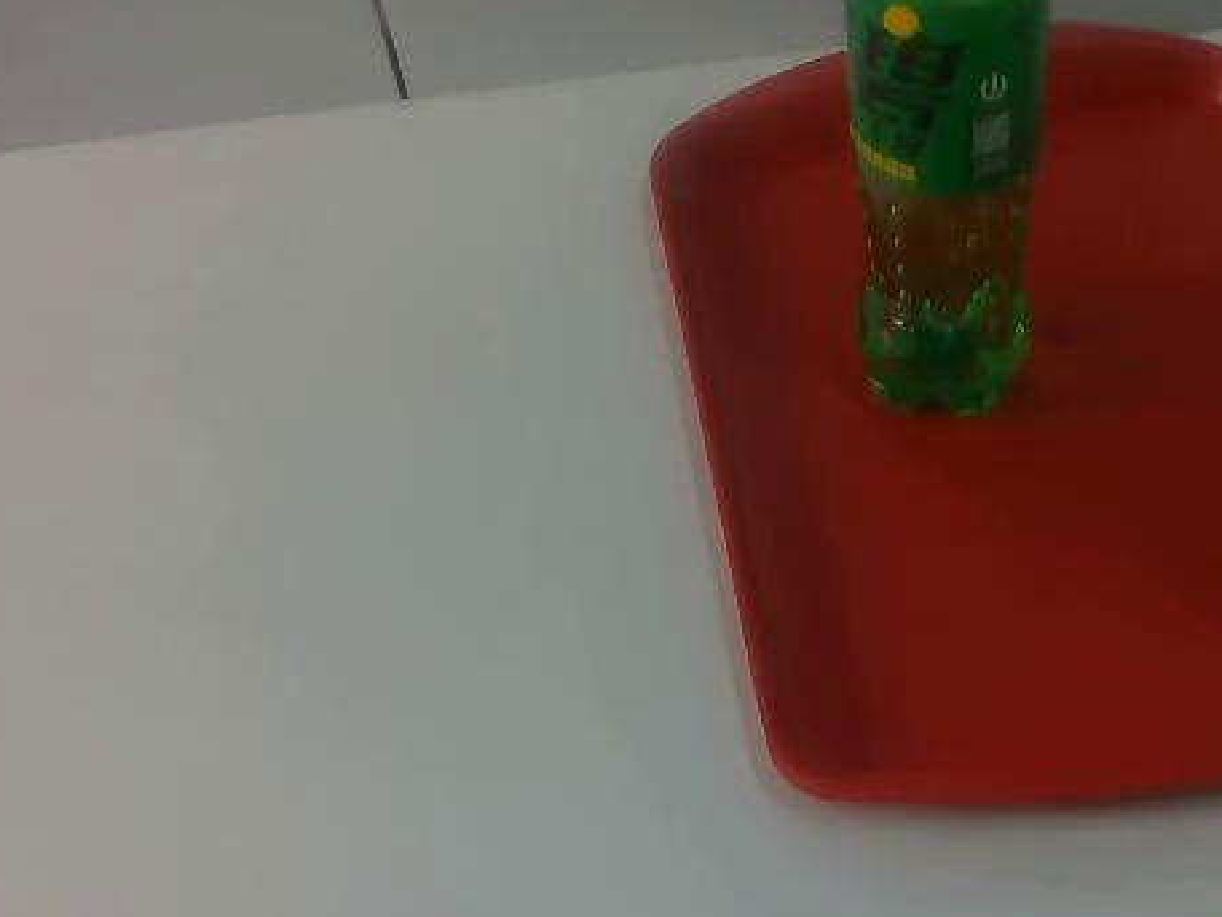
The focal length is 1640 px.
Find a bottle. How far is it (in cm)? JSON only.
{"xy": [947, 63], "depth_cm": 46.5}
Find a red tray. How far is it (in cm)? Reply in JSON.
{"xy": [1161, 577], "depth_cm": 52.3}
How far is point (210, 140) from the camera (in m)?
0.71
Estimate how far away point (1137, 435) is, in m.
0.56
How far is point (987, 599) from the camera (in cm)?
52.0
